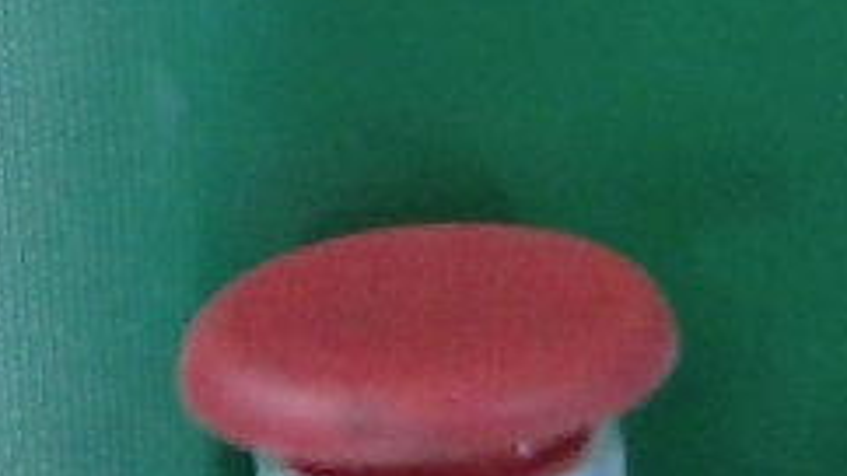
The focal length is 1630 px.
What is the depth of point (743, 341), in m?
0.150
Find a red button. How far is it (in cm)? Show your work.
Position in the image: (418, 365)
Endpoints: (183, 365), (673, 365)
Apparent span = 673 - 183 = 490 px
Actual span: about 4.0 cm
Depth = focal length * actual span / apparent span = 1630 * 4.0 / 490 = 13.3 cm
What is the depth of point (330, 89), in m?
0.146
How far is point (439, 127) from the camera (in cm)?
14.6
